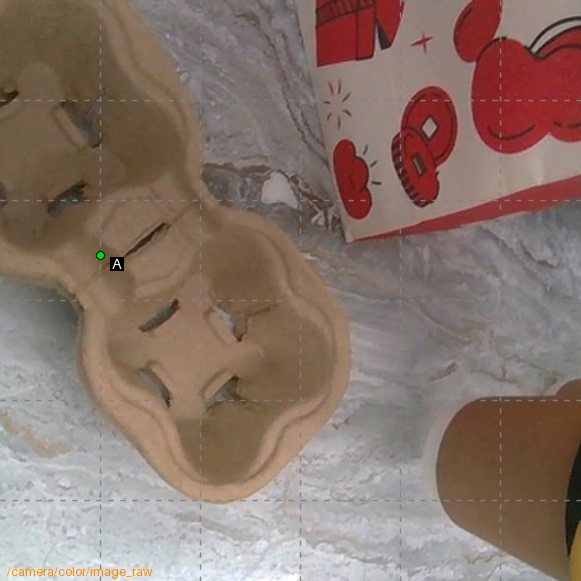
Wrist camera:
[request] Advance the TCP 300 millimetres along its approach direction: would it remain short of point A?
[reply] No
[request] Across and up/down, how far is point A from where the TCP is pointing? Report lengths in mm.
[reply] left 62 / up 4
